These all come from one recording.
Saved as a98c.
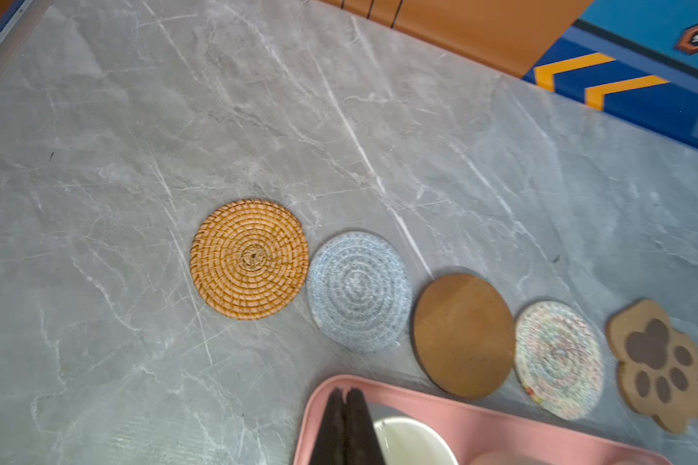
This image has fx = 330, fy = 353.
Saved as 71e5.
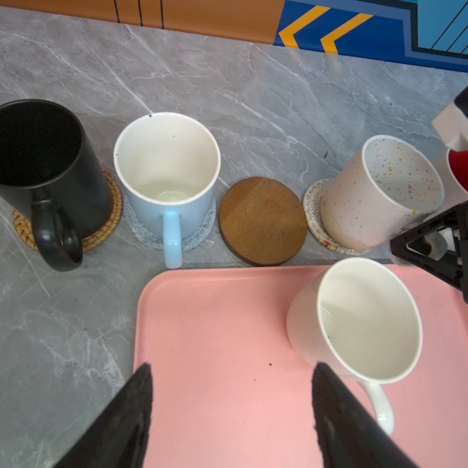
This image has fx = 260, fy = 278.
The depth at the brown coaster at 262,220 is twelve inches.
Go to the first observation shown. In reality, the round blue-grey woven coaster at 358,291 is four inches wide.
